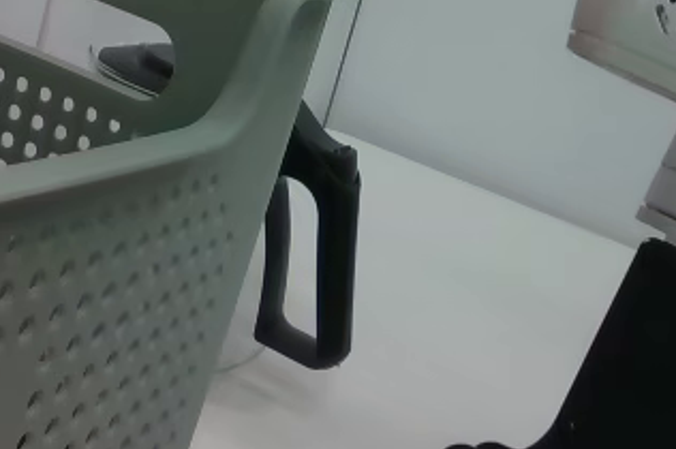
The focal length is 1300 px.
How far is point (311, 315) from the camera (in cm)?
61.0
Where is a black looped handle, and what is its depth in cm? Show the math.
Pixel: (319, 163)
Opposite edges: (300, 363), (322, 127)
Size in the image = √((322 − 300)² + (363 − 127)²) = 237 px
Real size ≈ 9.7 cm
Distance = focal length × real size ÷ size in the image = 1300 × 9.7 ÷ 237 = 53.2 cm
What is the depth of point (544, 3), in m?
0.919
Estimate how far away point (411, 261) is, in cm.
74.2
